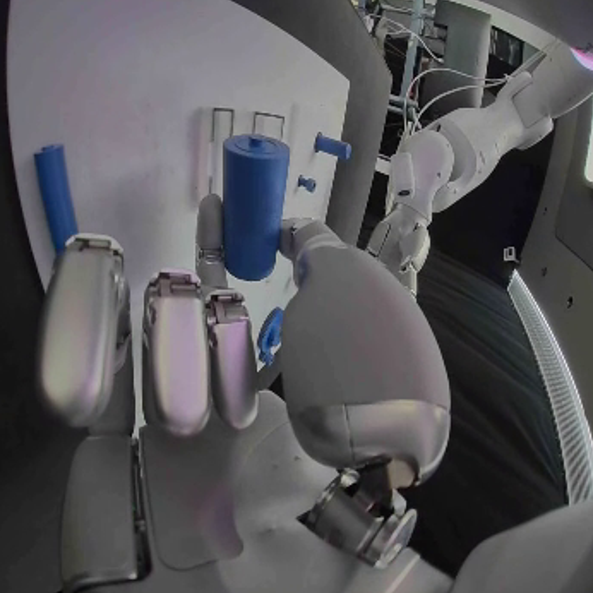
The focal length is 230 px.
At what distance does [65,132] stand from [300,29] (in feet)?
0.734

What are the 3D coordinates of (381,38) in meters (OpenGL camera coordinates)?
(0.692, 1.439, -1.199)

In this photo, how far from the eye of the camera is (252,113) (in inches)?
5.72

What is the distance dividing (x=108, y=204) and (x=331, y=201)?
0.377 metres

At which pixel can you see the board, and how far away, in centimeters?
(144, 76), 8.0 centimeters

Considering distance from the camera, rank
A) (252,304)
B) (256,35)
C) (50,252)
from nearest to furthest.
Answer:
(50,252)
(256,35)
(252,304)

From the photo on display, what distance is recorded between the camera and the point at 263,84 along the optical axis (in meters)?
0.155

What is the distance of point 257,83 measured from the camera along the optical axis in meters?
0.150

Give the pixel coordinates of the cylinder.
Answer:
[254,206]

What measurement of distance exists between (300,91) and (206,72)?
0.124m

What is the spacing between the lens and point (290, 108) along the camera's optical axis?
0.197 meters

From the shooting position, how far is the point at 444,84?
3.580 feet

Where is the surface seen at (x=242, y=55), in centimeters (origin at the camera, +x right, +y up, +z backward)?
(-3.4, 14.1, -12.7)

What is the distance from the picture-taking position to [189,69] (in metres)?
0.100

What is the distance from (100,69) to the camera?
2.33 inches

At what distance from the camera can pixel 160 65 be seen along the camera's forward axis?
0.277ft

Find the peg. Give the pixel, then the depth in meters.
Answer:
(57, 194), 0.058 meters

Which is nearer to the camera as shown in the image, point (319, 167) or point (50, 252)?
point (50, 252)

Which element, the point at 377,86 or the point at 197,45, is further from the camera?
the point at 377,86

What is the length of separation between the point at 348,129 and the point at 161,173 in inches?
14.18
